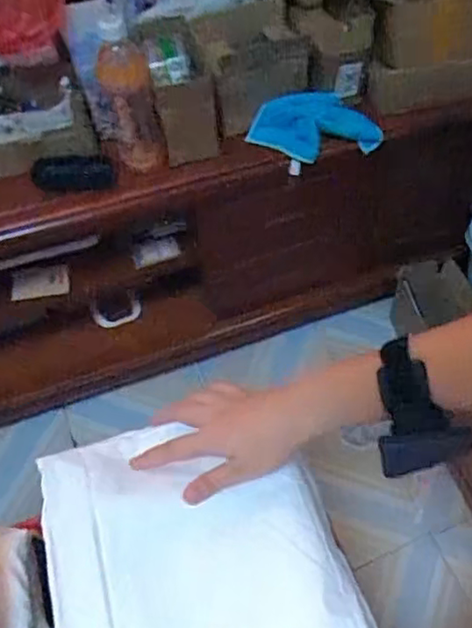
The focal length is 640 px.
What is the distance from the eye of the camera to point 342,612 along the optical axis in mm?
468

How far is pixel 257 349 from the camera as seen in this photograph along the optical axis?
1.51 metres

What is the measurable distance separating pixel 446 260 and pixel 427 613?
740mm

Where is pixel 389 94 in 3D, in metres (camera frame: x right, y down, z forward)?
(0.259, -0.363, 1.075)

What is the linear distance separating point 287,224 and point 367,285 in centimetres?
31.2

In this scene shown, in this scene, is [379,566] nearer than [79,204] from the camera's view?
No

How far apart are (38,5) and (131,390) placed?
790 mm

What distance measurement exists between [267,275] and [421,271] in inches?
14.08

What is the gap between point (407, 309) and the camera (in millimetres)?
1498

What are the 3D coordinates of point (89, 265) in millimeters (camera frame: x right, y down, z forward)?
(-254, -80, 1208)

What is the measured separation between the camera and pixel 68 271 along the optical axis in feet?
3.95

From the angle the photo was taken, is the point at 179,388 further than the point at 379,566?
Yes

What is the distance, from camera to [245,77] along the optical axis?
1.00 metres

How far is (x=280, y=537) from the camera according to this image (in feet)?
1.65

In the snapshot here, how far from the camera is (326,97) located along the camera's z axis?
1.06 m

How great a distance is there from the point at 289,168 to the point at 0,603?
2.420 feet

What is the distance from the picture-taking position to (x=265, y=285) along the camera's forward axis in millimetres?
1359

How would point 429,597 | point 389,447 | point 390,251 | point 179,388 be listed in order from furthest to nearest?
point 179,388 → point 390,251 → point 429,597 → point 389,447

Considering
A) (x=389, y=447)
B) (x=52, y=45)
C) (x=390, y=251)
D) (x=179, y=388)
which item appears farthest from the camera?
(x=179, y=388)

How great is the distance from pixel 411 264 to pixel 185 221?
20.70 inches

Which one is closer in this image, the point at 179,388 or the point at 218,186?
the point at 218,186

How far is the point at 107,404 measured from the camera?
1.48 metres

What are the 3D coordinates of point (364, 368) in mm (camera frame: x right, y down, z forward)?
(100, 43, 483)
